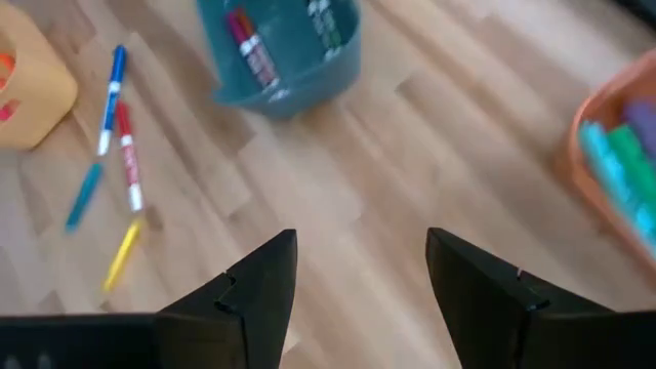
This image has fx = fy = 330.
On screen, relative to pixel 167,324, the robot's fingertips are higher.
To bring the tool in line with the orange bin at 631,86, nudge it right.
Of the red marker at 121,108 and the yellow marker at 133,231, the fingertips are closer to the yellow marker.
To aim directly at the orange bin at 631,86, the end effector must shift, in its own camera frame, up.
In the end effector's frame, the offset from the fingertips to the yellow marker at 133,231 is 236 mm to the left, 123 mm down and 231 mm forward.
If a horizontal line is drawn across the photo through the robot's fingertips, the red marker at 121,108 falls above it.
